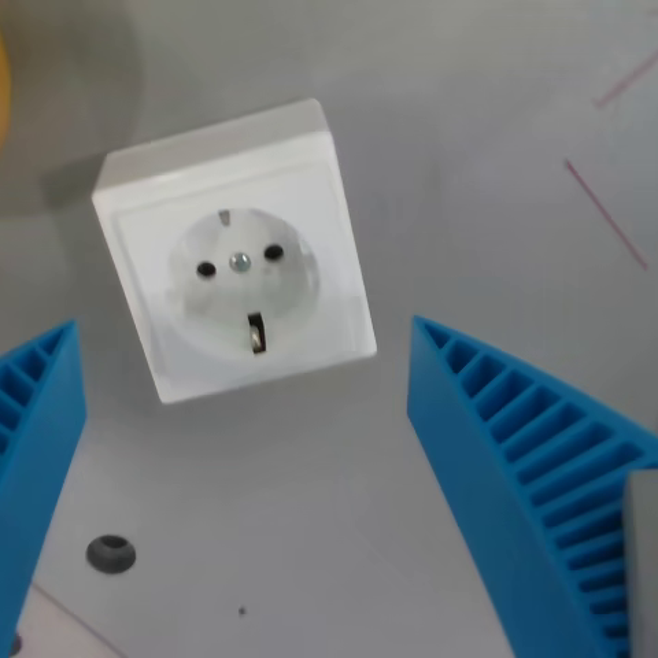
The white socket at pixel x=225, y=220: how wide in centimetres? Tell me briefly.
5.9 cm, roughly.
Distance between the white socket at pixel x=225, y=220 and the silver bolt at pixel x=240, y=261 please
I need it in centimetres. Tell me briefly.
It comes to 1.9 cm.
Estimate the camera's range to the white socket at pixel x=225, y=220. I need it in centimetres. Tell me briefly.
Close to 20.8 cm.
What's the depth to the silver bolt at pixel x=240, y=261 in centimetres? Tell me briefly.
It's 22.4 cm away.
